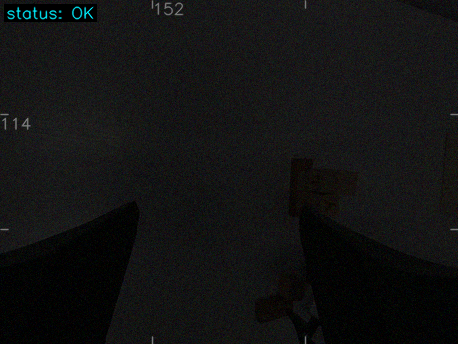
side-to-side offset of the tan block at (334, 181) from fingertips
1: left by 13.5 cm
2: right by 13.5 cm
2: right by 13.5 cm
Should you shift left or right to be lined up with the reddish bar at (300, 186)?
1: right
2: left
1: right
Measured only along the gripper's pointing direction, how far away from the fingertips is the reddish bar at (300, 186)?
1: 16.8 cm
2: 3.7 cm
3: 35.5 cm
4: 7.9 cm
1: 16.8 cm
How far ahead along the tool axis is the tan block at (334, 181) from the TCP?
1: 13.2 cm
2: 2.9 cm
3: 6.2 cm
1: 13.2 cm
